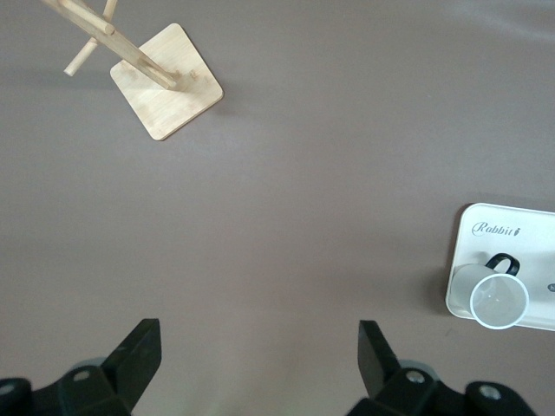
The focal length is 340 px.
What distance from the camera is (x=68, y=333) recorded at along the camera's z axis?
0.686 meters

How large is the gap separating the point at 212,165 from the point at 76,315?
16.40 inches

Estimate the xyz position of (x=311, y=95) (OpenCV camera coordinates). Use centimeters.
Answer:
(5.8, -21.5, 62.3)

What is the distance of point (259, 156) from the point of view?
0.637 meters

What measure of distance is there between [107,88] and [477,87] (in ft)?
2.273

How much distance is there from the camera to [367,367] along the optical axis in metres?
0.134

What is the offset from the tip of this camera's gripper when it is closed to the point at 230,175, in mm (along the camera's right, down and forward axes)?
(-85, -131, 479)

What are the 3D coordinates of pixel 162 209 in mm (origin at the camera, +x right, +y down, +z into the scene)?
(-229, -5, 654)

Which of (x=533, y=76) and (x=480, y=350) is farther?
(x=480, y=350)

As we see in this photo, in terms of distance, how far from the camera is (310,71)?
619 millimetres

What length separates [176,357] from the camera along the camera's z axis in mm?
680

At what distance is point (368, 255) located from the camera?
64.4cm

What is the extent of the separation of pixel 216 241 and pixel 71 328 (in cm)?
35.7

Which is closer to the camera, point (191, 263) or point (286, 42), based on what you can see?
point (286, 42)

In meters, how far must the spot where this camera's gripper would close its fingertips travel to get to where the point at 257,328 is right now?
0.532

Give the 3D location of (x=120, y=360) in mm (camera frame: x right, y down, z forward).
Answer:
(-56, 53, 117)

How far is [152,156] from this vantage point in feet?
2.121

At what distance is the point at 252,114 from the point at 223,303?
1.218 ft

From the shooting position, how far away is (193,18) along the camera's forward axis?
62.0cm

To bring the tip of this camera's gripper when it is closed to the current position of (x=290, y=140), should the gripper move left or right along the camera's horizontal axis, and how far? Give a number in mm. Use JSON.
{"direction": "right", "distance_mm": 29}

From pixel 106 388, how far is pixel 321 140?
574 millimetres

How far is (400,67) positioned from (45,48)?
671 millimetres

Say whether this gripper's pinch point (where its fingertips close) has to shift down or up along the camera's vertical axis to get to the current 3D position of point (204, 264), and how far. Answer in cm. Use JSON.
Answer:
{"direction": "down", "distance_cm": 4.2}

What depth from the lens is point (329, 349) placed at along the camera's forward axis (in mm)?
663
